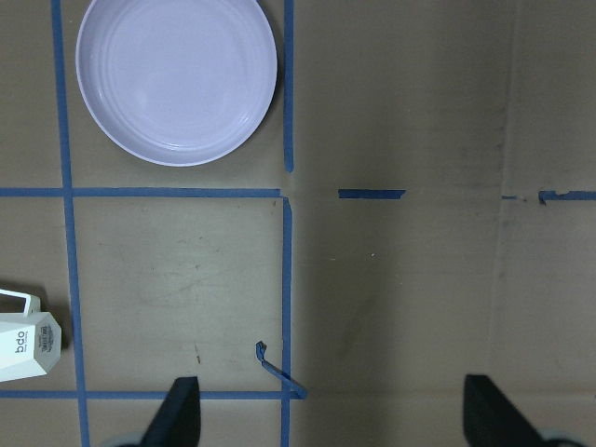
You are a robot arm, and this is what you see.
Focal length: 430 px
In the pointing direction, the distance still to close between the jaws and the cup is 10 in.
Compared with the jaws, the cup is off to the left.
